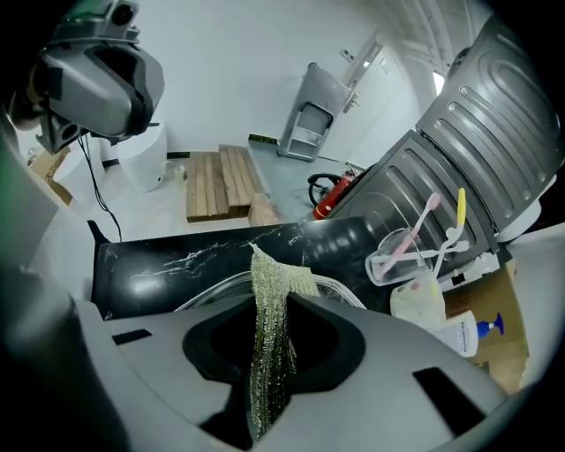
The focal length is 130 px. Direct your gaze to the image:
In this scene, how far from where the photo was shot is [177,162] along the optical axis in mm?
1199

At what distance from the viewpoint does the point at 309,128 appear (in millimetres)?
1390

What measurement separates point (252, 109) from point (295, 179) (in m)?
0.941

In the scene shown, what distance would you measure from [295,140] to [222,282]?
5.743ft

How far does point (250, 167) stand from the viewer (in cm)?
138.4

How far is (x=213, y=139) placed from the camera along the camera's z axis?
130.9cm

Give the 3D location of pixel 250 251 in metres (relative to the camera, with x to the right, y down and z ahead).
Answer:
(-0.036, 0.030, 0.154)

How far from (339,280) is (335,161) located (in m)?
2.693

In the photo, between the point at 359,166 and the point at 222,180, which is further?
the point at 359,166

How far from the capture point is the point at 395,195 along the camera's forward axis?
1.389 ft

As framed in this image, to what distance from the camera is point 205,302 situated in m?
0.099

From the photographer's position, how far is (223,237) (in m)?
0.149

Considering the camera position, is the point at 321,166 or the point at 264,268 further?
the point at 321,166

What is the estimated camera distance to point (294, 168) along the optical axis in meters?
1.599

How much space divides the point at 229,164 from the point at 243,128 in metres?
0.504

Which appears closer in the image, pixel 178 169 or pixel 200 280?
pixel 200 280

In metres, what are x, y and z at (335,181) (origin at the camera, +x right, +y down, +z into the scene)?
(0.477, -0.388, 1.088)
